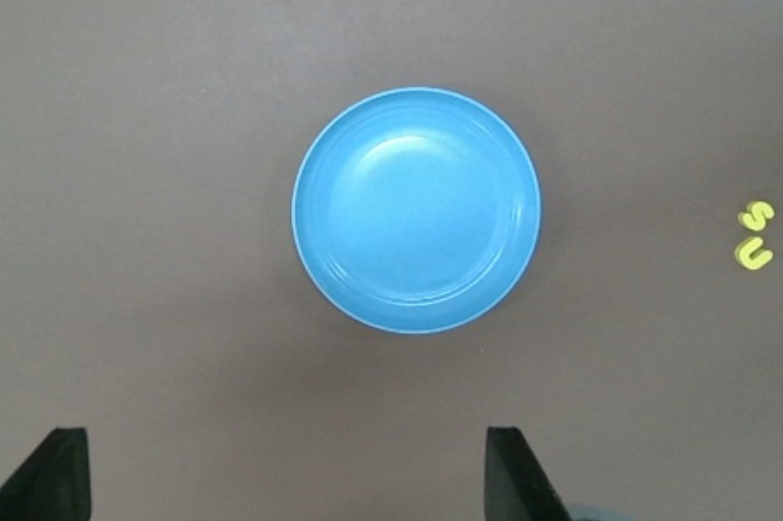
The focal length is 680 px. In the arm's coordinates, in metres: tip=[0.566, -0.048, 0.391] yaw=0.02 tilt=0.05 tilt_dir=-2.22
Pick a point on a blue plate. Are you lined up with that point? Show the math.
Blue plate: pixel (417, 205)
Going straight down, the gripper lands at: (333, 205)
Gap right in the picture: about 0.068 m
Gap up in the picture: about -0.001 m
Picture right, in the arm's axes = (cos(yaw), sin(yaw)) = (cos(0.02), sin(0.02)) = (1.000, 0.020)
Picture up, in the arm's axes = (-sin(yaw), cos(yaw)) = (-0.020, 1.000)
Move = gap right * picture right + gap up * picture up = 0.068 * (1.000, 0.020) + (-0.001) * (-0.020, 1.000) = (0.068, 0.000) m
Target = tip + move = (0.566, -0.048) + (0.068, 0.000) = (0.634, -0.048) m
Length of the move = sqrt(0.068^2 + 0.000^2) = 0.068 m
Lined up (within 0.02 m)? 0.068 >= 0.02, so no
